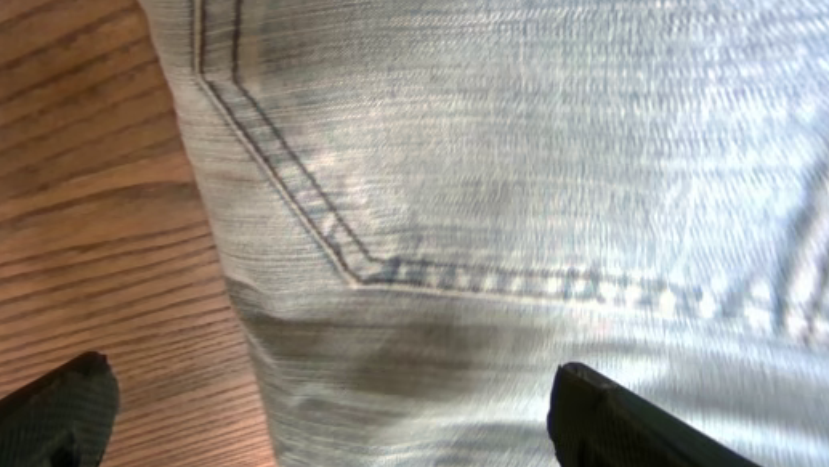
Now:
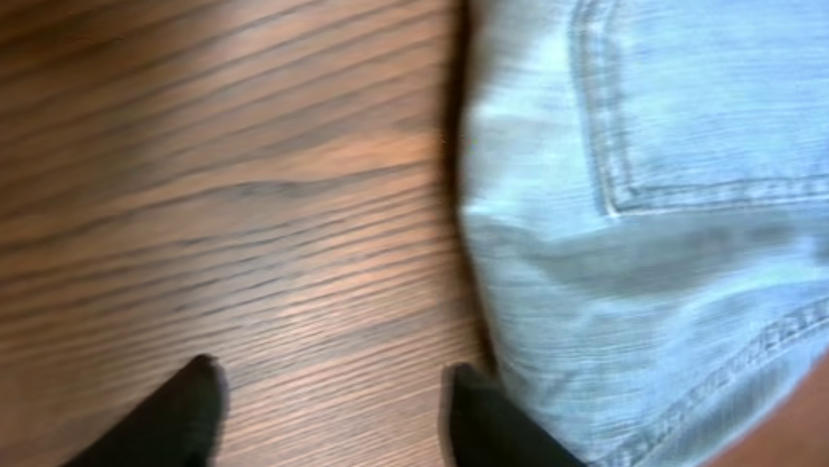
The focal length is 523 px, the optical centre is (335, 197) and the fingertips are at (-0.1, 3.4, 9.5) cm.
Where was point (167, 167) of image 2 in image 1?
[50, 170]
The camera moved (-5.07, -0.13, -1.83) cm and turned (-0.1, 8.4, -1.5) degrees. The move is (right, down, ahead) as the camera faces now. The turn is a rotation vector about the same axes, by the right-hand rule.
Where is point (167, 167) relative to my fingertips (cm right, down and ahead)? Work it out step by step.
Match in image 1: (50, 170)
Lens distortion: small
Corrected for the turn = (50, 170) rotated by (0.1, -8.4, 1.5) degrees = (-58, 157)
Parallax in x = -58 - 167 = -225 px
Pixels from centre = -58 - 335 = -393 px
Depth = (focal length × move right - pixels from centre × move ahead) / parallax = (523 × (-5.07) - (-393) × (-1.83)) / (-225) = (-2651.61 - 719.19) / (-225) = -3370.8 / (-225) = 15.0 cm
Right of the camera = (x - centre x) × depth / focal length = (167 - 335) × 15.0 / 523 = -4.8 cm
Down from the camera = (y - centre y) × depth / focal length = (167 - 197) × 15.0 / 523 = -0.9 cm
From the fingertips = (right, down, depth) - fingertips = (-4.8, -0.9, 15.0) - (-0.1, 3.4, 9.5) = (-4.7, -4.3, 5.5) cm
Between the fingers? no
